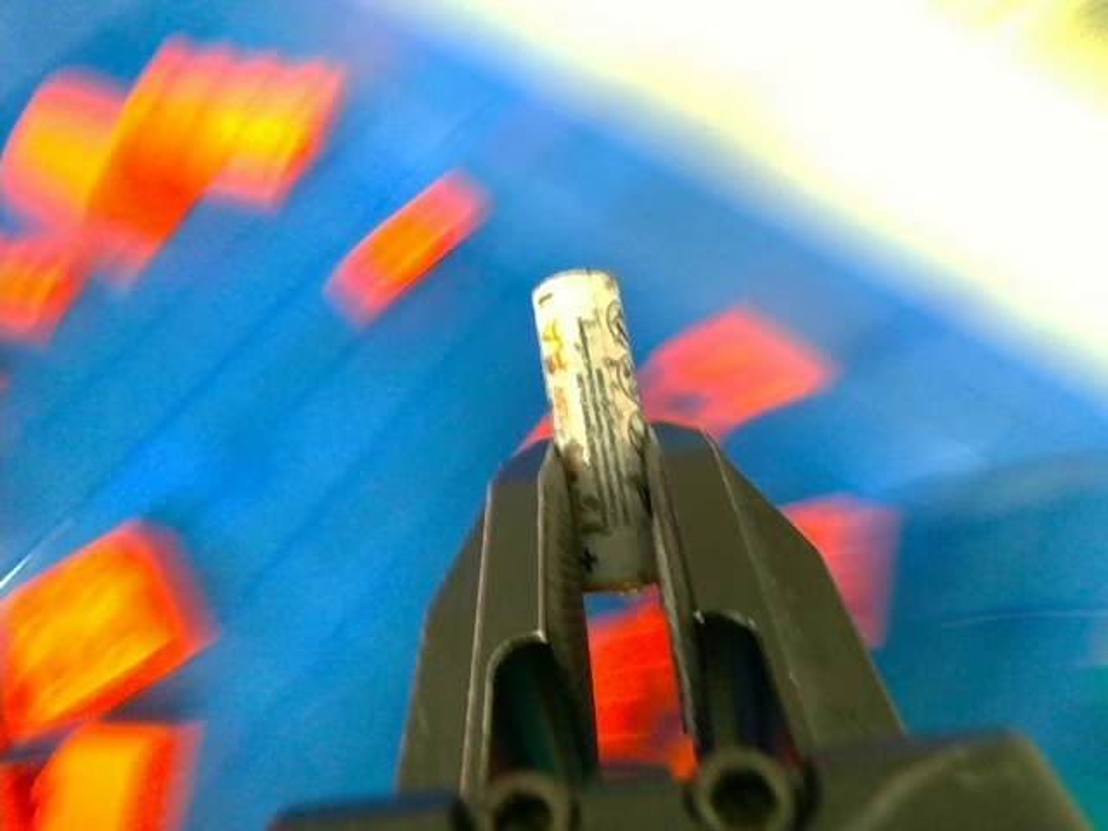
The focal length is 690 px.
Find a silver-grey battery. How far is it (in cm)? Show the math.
Position in the image: (598, 423)
Opposite edges: (575, 271), (622, 590)
Apparent span = √((622 - 575)² + (590 - 271)²) = 322 px
Real span ≈ 4.7 cm
Distance = focal length · real span / apparent span = 690 · 4.7 / 322 = 10.1 cm
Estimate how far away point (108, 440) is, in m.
0.170
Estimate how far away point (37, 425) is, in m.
0.170
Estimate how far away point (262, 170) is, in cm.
19.9
